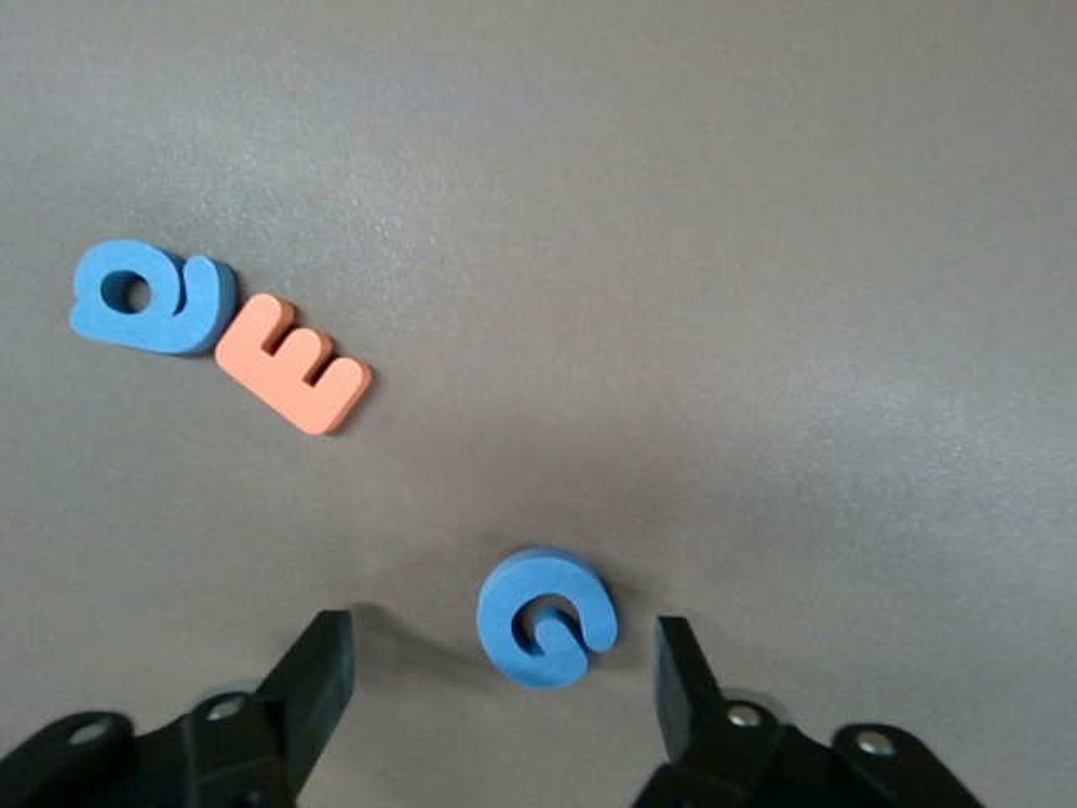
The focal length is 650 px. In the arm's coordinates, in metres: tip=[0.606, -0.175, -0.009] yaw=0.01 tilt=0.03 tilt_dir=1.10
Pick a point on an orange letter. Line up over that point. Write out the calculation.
Orange letter: pixel (295, 362)
Spot straight below the gripper: (502, 657)
Offset right in the image ≈ -0.045 m
Offset up in the image ≈ 0.074 m
Image right, in the arm's axes = (cos(yaw), sin(yaw)) = (cos(0.01), sin(0.01)) = (1.000, 0.010)
Image up, in the arm's axes = (-sin(yaw), cos(yaw)) = (-0.010, 1.000)
Move = offset right · image right + offset up · image up = -0.045 · (1.000, 0.010) + 0.074 · (-0.010, 1.000) = (-0.046, 0.074) m
Target = tip + move = (0.606, -0.175) + (-0.046, 0.074) = (0.560, -0.101) m
Distance to move = √((-0.046)² + 0.074²) = 0.087 m
Lined up before the move (within 0.02 m)? 0.087 ≥ 0.02, so no
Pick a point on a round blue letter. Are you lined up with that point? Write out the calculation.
Round blue letter: pixel (547, 618)
Spot straight below the gripper: (502, 657)
Offset right in the image ≈ 0.011 m
Offset up in the image ≈ 0.014 m
Image right, in the arm's axes = (cos(yaw), sin(yaw)) = (cos(0.01), sin(0.01)) = (1.000, 0.010)
Image up, in the arm's axes = (-sin(yaw), cos(yaw)) = (-0.010, 1.000)
Move = offset right · image right + offset up · image up = 0.011 · (1.000, 0.010) + 0.014 · (-0.010, 1.000) = (0.011, 0.014) m
Target = tip + move = (0.606, -0.175) + (0.011, 0.014) = (0.617, -0.161) m
Distance to move = √(0.011² + 0.014²) = 0.018 m
Lined up (within 0.02 m)? 0.018 < 0.02, so yes
